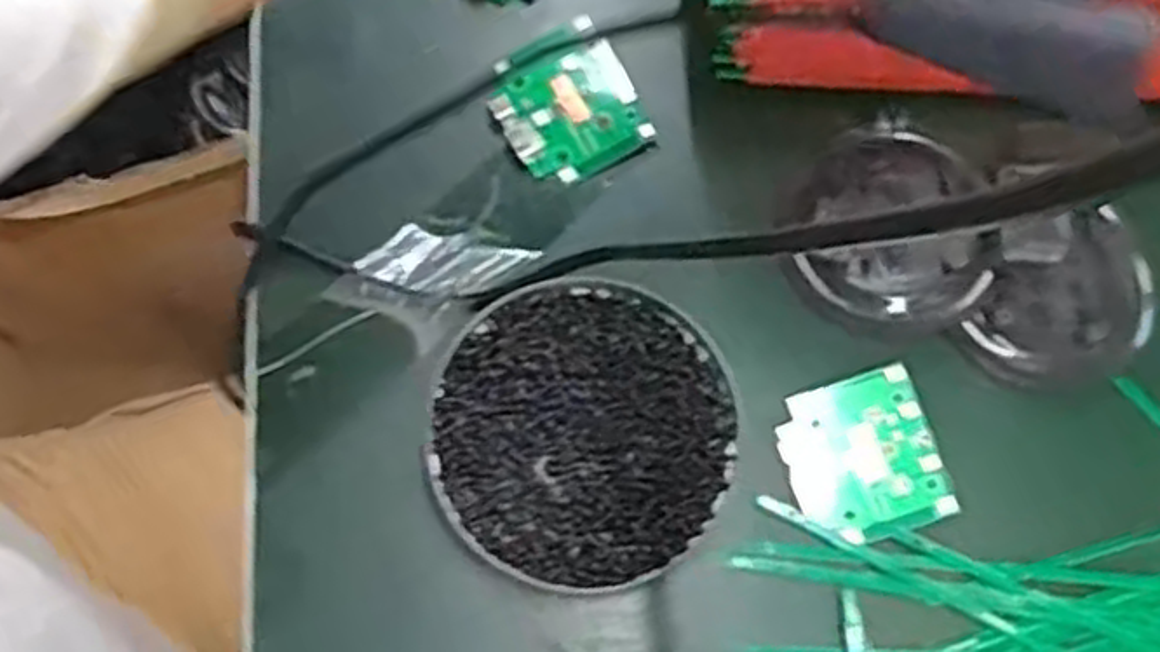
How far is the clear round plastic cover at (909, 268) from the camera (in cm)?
43.8
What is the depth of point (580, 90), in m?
0.454
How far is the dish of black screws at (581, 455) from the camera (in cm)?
41.5
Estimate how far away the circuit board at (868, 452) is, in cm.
42.0
